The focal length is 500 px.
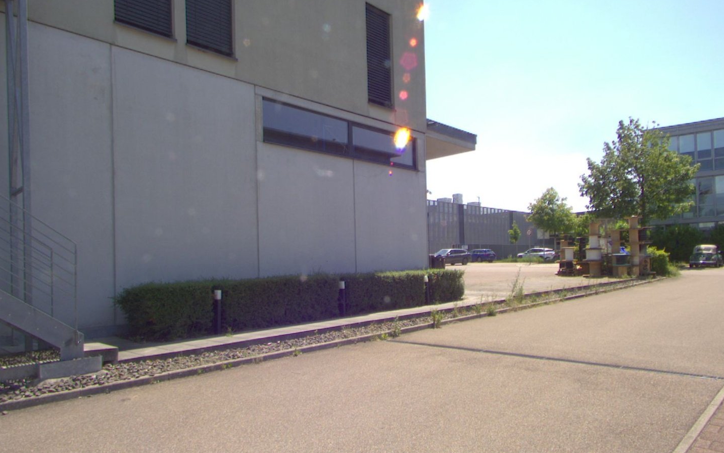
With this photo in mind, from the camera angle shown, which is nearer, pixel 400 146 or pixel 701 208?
pixel 400 146

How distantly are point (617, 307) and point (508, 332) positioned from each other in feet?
18.2

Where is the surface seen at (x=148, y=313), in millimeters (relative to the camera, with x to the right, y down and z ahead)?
(-3340, 1312, 7788)

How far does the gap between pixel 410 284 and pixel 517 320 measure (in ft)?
8.75

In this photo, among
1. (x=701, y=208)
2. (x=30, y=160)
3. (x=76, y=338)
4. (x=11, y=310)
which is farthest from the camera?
(x=701, y=208)

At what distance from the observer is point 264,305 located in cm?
913

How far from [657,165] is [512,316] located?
27.5 meters

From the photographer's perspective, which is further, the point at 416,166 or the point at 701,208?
the point at 701,208

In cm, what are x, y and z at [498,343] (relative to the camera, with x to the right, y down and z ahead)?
(226, 185, 804)

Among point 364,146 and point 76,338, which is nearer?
point 76,338

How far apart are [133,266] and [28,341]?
190cm

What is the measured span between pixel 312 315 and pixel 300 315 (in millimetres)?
310

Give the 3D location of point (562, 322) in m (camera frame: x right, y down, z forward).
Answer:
(4.23, 1.94, 10.32)

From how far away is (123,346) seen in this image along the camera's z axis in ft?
24.0

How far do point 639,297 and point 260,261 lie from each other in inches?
478

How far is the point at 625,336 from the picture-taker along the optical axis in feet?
27.3

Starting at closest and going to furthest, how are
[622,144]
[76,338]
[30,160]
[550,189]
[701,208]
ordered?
[76,338], [30,160], [622,144], [701,208], [550,189]

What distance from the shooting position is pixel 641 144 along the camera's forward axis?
121ft

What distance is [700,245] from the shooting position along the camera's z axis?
37079 mm

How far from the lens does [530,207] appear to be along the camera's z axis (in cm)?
4719

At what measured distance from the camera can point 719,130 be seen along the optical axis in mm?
40169

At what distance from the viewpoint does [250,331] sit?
8.54 m

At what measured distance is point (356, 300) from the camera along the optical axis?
10.8 m
